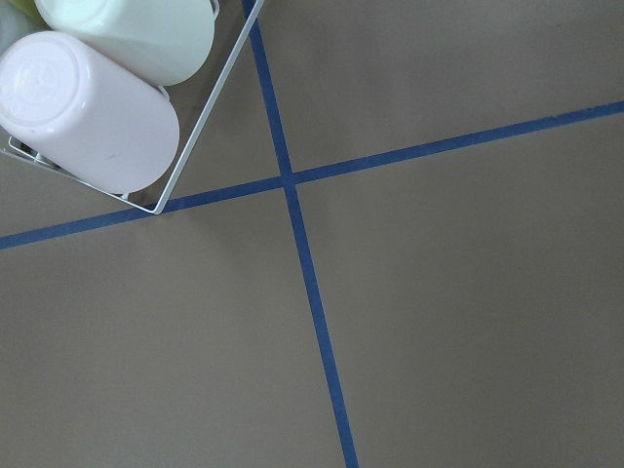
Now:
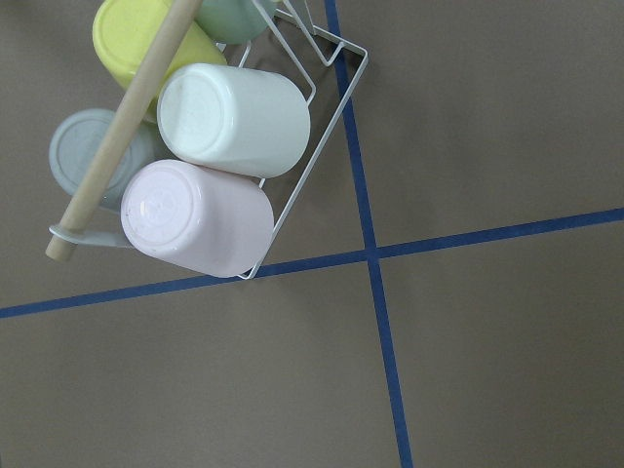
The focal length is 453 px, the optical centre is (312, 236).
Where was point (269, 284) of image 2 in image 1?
[179, 219]
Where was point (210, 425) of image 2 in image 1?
[118, 380]
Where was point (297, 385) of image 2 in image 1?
[216, 325]
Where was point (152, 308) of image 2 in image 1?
[42, 256]
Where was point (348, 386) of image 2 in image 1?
[271, 319]
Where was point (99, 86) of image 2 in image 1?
out of view
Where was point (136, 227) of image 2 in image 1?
[9, 106]
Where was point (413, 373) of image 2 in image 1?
[337, 299]
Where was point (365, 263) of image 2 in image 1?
[281, 190]
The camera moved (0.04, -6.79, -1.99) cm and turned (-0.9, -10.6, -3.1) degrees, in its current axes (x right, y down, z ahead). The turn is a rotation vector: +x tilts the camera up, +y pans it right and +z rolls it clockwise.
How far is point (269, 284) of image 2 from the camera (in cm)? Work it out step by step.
Match in image 1: (179, 219)
Lens distortion: small
With the camera's turn undone = (179, 219) rotated by (0.9, 10.6, 3.1) degrees = (267, 208)
Disparity in y = 208 − 284 = -76 px
Pixels from centre = 208 − 236 = -28 px
Depth = (focal length × move down − pixels from centre × move ahead) ÷ disparity = (453 × (-6.79) − (-28) × (-1.99)) ÷ (-76) = (-3075.87 − 55.72) ÷ (-76) = -3131.59 ÷ (-76) = 41.2 cm
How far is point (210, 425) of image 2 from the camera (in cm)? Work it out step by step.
Match in image 1: (118, 380)
Lens distortion: small
With the camera's turn undone = (118, 380) rotated by (0.9, 10.6, 3.1) degrees = (205, 356)
Disparity in y = 356 − 425 = -69 px
Pixels from centre = 356 − 236 = 120 px
Depth = (focal length × move down − pixels from centre × move ahead) ÷ disparity = (453 × (-6.79) − 120 × (-1.99)) ÷ (-69) = (-3075.87 − (-238.8)) ÷ (-69) = -2837.07 ÷ (-69) = 41.1 cm
